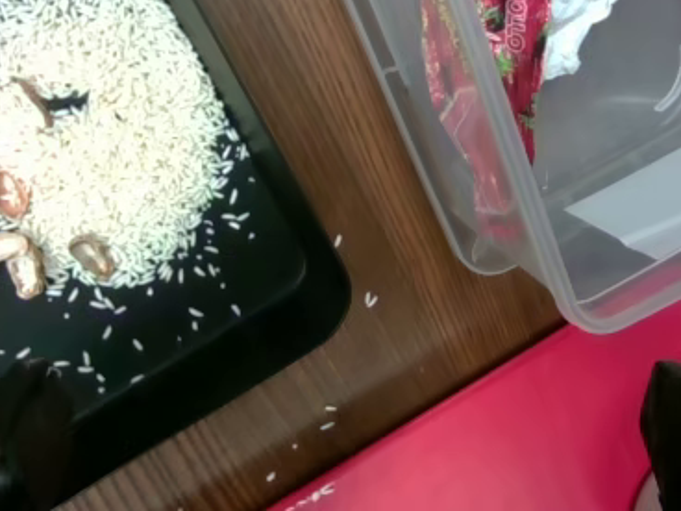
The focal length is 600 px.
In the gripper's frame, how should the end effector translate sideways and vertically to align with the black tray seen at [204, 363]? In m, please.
left 0.070 / down 0.123

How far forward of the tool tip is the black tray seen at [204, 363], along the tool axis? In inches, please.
5.4

